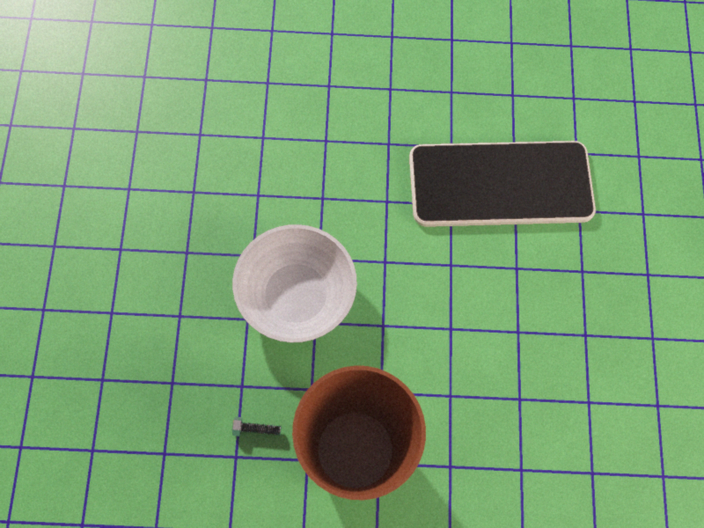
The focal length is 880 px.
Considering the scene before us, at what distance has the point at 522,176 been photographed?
0.751 metres

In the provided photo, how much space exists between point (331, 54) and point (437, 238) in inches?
7.85

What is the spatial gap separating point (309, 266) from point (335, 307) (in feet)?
0.146

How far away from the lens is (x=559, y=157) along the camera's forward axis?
75.8 centimetres

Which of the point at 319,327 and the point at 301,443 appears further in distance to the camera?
the point at 319,327

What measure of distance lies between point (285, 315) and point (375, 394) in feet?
0.368

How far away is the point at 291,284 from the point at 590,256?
0.823 ft

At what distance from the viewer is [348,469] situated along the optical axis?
66.9 cm

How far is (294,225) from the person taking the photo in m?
0.704

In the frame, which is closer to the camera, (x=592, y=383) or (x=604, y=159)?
(x=592, y=383)

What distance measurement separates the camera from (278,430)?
673mm

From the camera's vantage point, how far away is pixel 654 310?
28.45 inches

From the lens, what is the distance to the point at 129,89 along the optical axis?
2.555 ft

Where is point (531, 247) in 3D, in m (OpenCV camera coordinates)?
(0.151, -0.014, 0.738)

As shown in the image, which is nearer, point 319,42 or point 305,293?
point 305,293

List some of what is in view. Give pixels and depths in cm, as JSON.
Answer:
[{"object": "bowl", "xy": [294, 283], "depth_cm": 71.8}, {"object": "bolt", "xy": [253, 428], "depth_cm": 67.2}, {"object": "phone", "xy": [501, 183], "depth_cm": 74.8}, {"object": "cup", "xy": [359, 432], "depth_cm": 67.9}]

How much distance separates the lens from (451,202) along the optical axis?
74.1cm

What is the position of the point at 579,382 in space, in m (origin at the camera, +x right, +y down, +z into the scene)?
(0.181, 0.094, 0.701)
